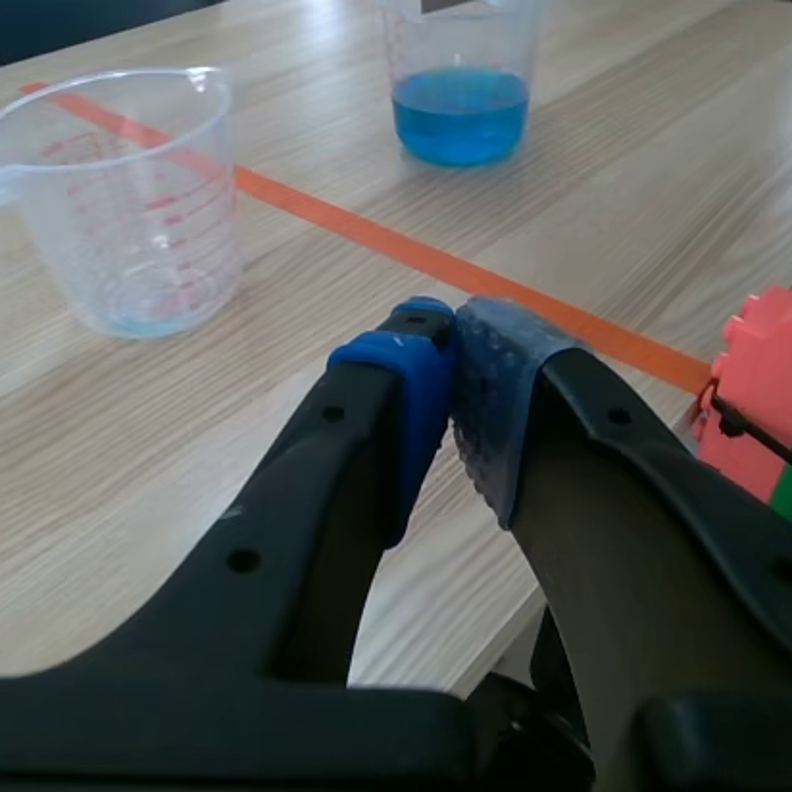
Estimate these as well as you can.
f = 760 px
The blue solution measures 0.072m across.
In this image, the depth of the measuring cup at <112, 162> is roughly 0.251m.
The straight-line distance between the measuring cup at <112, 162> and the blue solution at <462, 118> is 0.212m.
